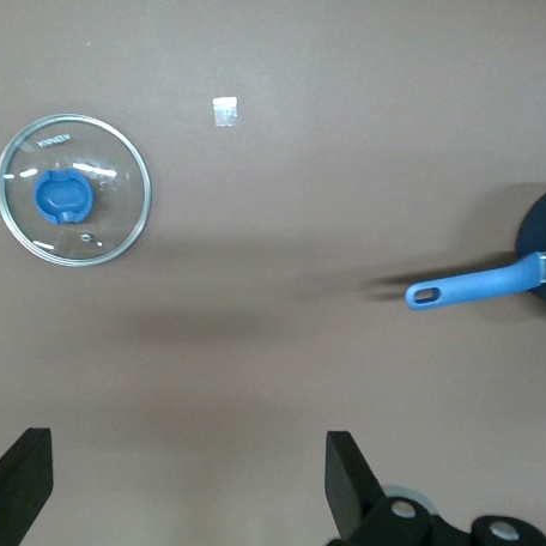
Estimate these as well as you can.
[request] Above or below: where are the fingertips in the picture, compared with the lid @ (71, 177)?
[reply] The fingertips appear below the lid @ (71, 177) in the picture.
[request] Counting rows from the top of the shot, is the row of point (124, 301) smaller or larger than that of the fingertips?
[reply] The row number is smaller for point (124, 301).
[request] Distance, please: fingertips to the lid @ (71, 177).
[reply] Close to 15 inches.
